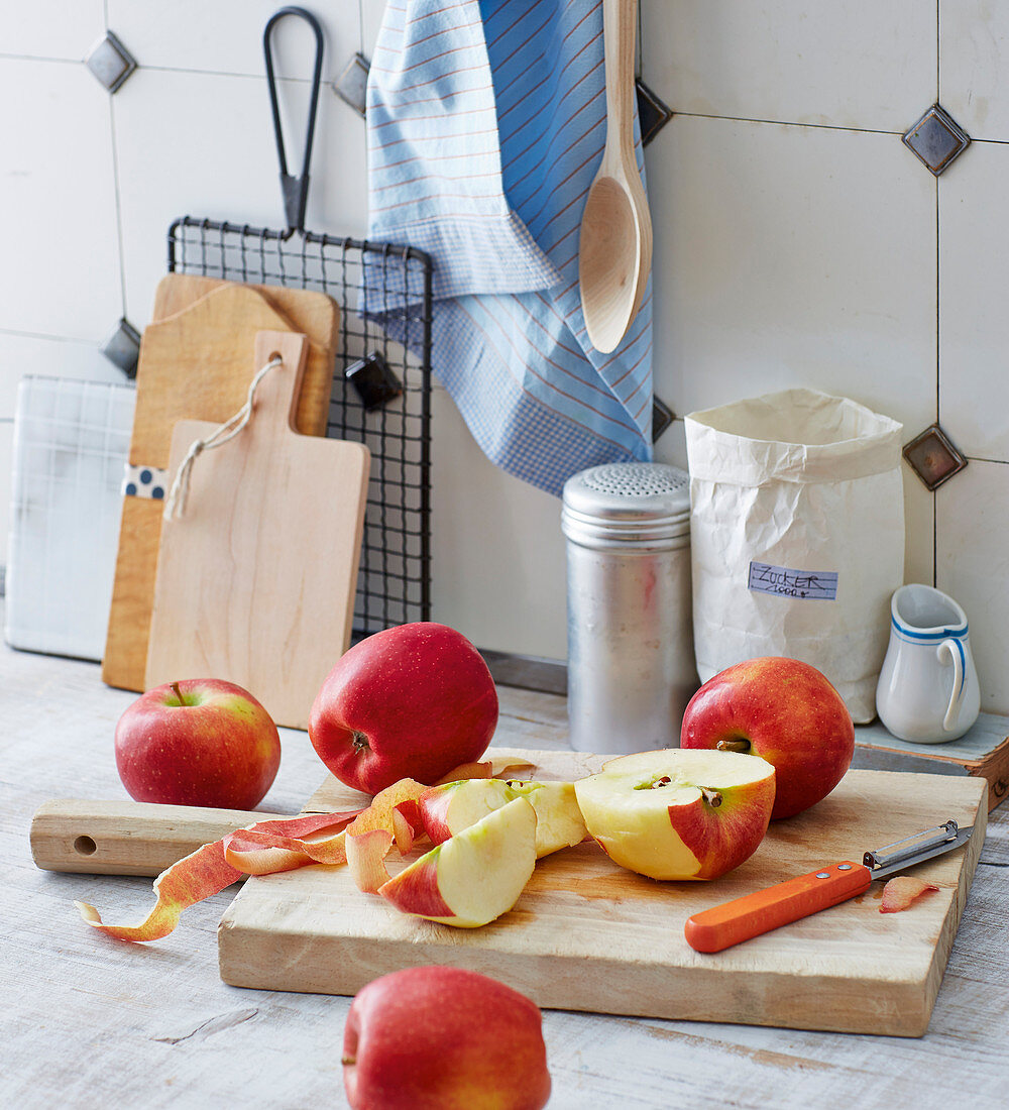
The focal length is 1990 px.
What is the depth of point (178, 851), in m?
0.836
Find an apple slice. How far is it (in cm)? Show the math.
Location: (679, 810)
Endpoints: (582, 812), (773, 803)
Size in pixels = √((773 - 582)² + (812 - 803)²) = 191 px
Actual size ≈ 7.4 cm
Distance from the camera = focal length × actual size / size in pixels = 1990 × 7.4 / 191 = 77.1 cm
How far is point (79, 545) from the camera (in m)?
1.138
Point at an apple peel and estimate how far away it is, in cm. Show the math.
Location: (264, 858)
Endpoints: (91, 924), (424, 788)
Size in pixels = √((424 - 91)² + (924 - 788)²) = 360 px
Actual size ≈ 14.6 cm
Distance from the camera = focal length × actual size / size in pixels = 1990 × 14.6 / 360 = 80.7 cm
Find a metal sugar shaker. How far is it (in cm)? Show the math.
Location: (628, 605)
Endpoints: (628, 752), (630, 463)
Size in pixels = √((630 - 628)² + (752 - 463)²) = 289 px
Actual size ≈ 14.0 cm
Distance from the camera = focal length × actual size / size in pixels = 1990 × 14.0 / 289 = 96.4 cm
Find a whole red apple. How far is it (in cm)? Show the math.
Location: (404, 707)
Endpoints: (315, 750), (486, 667)
Size in pixels = √((486 - 315)² + (750 - 667)²) = 190 px
Actual size ≈ 8.0 cm
Distance from the camera = focal length × actual size / size in pixels = 1990 × 8.0 / 190 = 83.8 cm
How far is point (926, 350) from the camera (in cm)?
92.8
